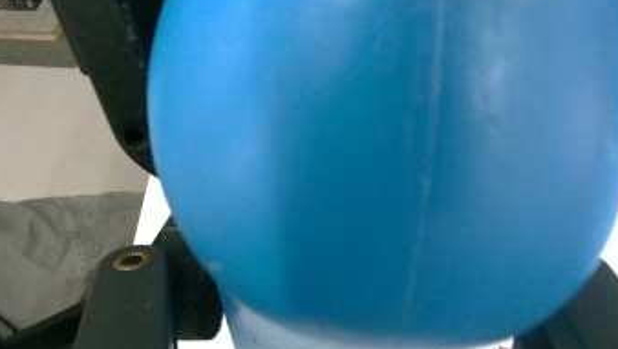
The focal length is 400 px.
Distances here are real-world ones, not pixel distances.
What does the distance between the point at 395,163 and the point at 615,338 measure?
4.4cm

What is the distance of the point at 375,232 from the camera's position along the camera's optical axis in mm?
53

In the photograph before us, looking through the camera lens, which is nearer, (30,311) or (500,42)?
(500,42)

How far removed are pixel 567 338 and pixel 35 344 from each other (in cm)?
8.8

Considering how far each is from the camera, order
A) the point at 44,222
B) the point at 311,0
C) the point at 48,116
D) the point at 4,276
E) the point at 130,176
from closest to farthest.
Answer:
the point at 311,0
the point at 4,276
the point at 44,222
the point at 130,176
the point at 48,116

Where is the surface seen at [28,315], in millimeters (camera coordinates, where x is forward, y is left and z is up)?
(333, 242, -122)

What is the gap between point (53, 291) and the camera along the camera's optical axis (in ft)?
1.11

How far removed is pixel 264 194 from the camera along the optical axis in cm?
5.2

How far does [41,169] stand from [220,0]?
125.7cm

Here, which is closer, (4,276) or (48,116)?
(4,276)

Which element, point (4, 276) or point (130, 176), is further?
point (130, 176)

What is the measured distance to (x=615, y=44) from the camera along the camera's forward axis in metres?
0.05

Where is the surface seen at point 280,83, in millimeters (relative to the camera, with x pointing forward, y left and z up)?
(48, 3, 11)

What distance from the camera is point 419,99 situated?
4.8 centimetres

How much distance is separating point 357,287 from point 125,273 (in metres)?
0.04

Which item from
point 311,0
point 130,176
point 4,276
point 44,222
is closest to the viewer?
point 311,0

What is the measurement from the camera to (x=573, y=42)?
0.161 ft

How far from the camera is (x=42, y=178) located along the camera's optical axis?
3.457 ft

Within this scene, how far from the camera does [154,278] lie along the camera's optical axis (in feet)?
0.23

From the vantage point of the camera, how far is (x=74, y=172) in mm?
1062

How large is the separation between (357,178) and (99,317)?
0.05 metres

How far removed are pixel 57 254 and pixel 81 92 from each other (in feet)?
3.40

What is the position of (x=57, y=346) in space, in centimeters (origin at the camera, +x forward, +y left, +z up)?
(6.9, 4.5, -3.1)
